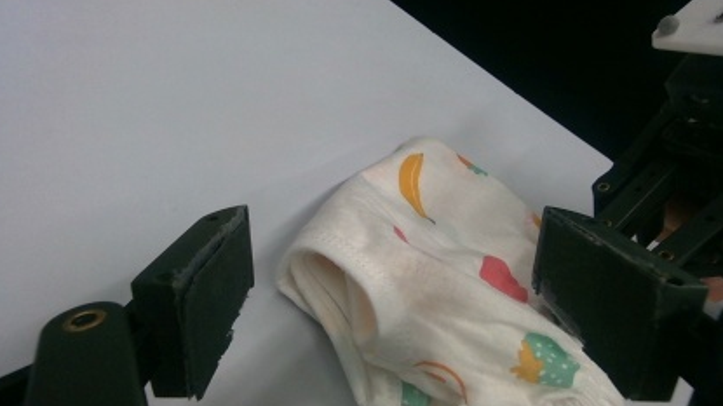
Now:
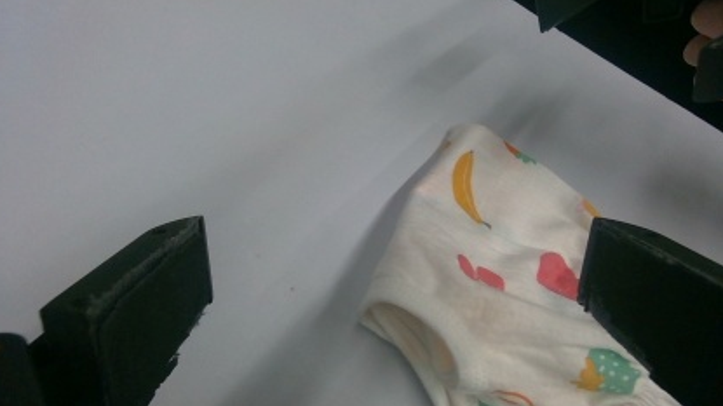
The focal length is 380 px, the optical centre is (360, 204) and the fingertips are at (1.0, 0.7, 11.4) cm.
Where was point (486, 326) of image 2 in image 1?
[417, 287]
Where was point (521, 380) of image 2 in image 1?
[452, 355]
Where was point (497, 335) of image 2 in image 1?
[427, 298]
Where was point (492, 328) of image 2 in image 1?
[422, 290]
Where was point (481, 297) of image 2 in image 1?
[414, 258]
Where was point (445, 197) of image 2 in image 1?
[389, 186]
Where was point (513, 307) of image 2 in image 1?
[447, 274]
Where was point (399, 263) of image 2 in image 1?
[329, 218]
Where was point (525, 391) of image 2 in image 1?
[455, 366]
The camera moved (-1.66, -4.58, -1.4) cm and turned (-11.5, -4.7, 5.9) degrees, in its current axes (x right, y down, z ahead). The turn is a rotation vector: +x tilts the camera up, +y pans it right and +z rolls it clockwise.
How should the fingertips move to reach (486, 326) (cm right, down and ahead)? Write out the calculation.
Same point in image 1: (417, 287)
Lens distortion: small
Without the rotation = (417, 287) rotated by (11.5, 4.7, -5.9) degrees = (452, 202)
Parallax in y = 202 − 326 = -124 px
Pixels from centre = 202 − 204 = -2 px
Depth = (focal length × move down − pixels from centre × move ahead) ÷ parallax = (380 × (-4.58) − (-2) × (-1.4)) ÷ (-124) = (-1740.4 − 2.8) ÷ (-124) = -1743.2 ÷ (-124) = 14.1 cm
Right of the camera = (x − centre x) × depth ÷ focal length = (486 − 360) × 14.1 ÷ 380 = 4.7 cm
Down from the camera = (y − centre y) × depth ÷ focal length = (326 − 204) × 14.1 ÷ 380 = 4.5 cm
Offset = (right, down, depth) − fingertips = (4.7, 4.5, 14.1) − (1.0, 0.7, 11.4) = (3.7, 3.8, 2.7) cm
Between the fingers? no
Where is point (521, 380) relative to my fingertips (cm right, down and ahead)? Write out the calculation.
Same point in image 1: (452, 355)
Lens distortion: small
Without the rotation = (452, 355) rotated by (11.5, 4.7, -5.9) degrees = (491, 264)
Parallax in y = 264 − 380 = -116 px
Pixels from centre = 264 − 204 = 60 px
Depth = (focal length × move down − pixels from centre × move ahead) ÷ parallax = (380 × (-4.58) − 60 × (-1.4)) ÷ (-116) = (-1740.4 − (-84)) ÷ (-116) = -1656.4 ÷ (-116) = 14.3 cm
Right of the camera = (x − centre x) × depth ÷ focal length = (521 − 360) × 14.3 ÷ 380 = 6.1 cm
Down from the camera = (y − centre y) × depth ÷ focal length = (380 − 204) × 14.3 ÷ 380 = 6.6 cm
Offset = (right, down, depth) − fingertips = (6.1, 6.6, 14.3) − (1.0, 0.7, 11.4) = (5.1, 5.9, 2.9) cm
Between the fingers? no
